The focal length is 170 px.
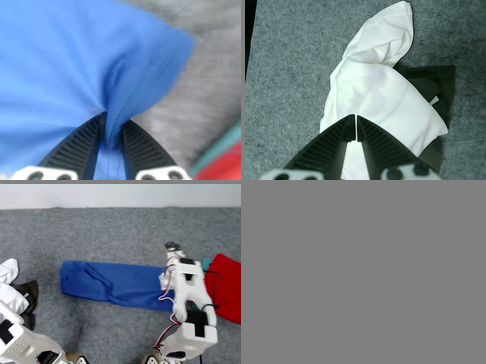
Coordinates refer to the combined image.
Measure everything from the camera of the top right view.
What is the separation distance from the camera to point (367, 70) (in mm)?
218

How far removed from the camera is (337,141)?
0.10m

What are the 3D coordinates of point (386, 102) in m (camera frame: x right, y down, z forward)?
(0.027, 0.016, 0.213)

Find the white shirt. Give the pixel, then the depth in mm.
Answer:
(373, 86), 219 mm

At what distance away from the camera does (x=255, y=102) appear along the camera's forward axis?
0.33m

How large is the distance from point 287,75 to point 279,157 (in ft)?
0.50

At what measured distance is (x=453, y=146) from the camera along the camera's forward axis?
0.793 feet

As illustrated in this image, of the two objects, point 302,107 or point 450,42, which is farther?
point 302,107

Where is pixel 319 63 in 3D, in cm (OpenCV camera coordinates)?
(-7.7, -4.5, 28.8)

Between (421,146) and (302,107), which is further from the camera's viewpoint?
(302,107)

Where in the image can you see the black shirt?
(433, 84)

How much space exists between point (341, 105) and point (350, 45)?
9.9 cm

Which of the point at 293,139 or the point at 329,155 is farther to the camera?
the point at 293,139

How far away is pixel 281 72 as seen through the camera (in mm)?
308

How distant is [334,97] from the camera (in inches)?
9.52

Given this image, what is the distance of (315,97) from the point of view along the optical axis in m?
0.29

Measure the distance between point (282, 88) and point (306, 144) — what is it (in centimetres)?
10.9

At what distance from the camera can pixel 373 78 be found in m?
0.22

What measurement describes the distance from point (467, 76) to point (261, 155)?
37.9cm
